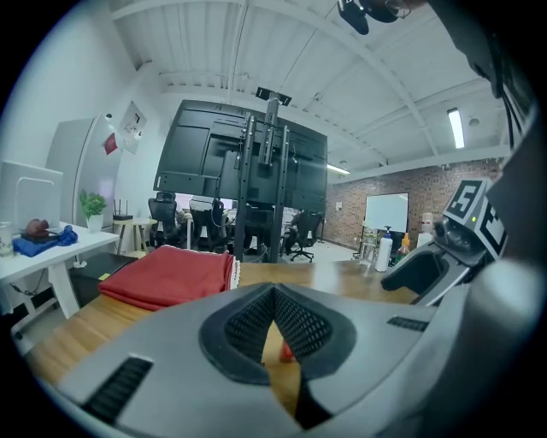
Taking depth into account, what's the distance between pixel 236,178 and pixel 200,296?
27.2 inches.
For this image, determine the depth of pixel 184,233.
92.3 inches.
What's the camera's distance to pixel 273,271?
17.8 inches.
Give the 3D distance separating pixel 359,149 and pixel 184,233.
183.3 inches.
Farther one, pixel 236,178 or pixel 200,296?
Pixel 236,178.
